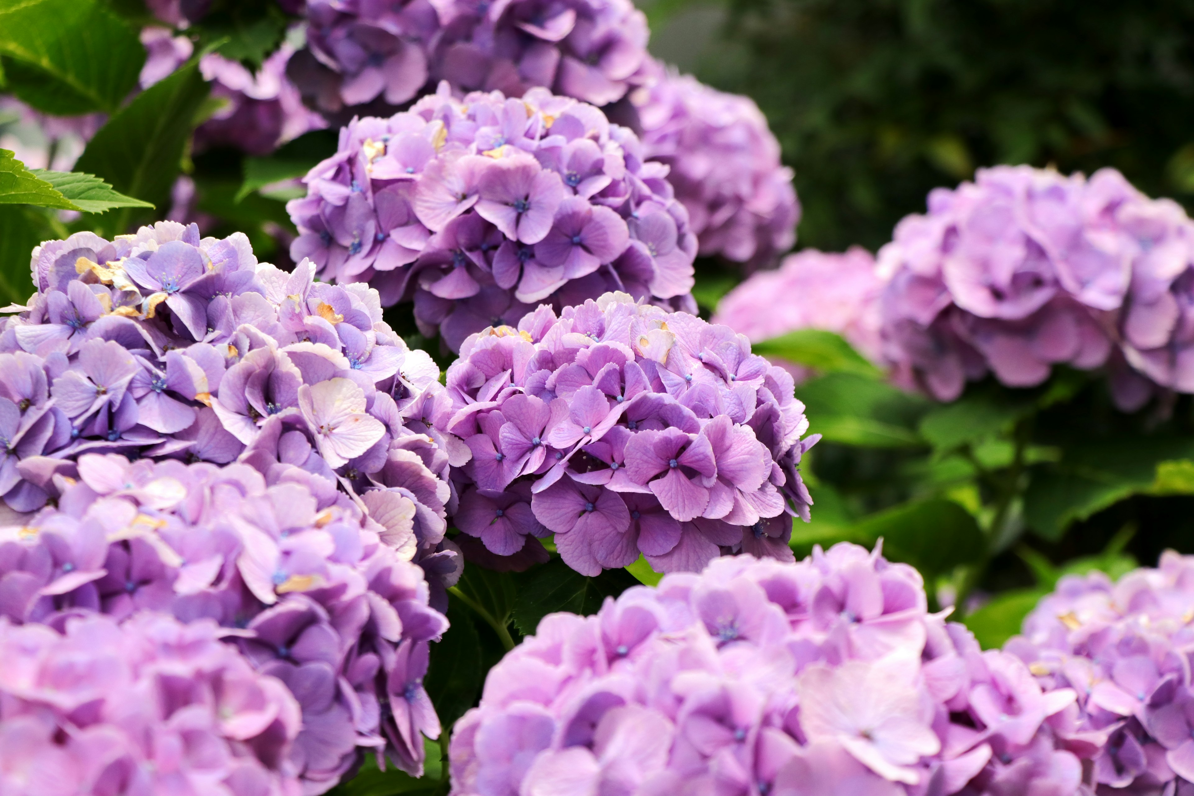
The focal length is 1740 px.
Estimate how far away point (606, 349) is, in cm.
58.8
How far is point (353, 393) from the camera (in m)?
0.558
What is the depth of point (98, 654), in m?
0.489
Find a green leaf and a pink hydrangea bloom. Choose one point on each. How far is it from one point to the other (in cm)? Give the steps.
Green leaf: at (147, 141), depth ≈ 77.8 cm
Pink hydrangea bloom: at (720, 167), depth ≈ 85.5 cm
Gap across the image ≈ 26.3 cm
Depth gap = 85.5 - 77.8 = 7.7 cm
Total distance = √(gap across the image² + depth gap²) = √(26.3² + 7.7²) = 27.4 cm
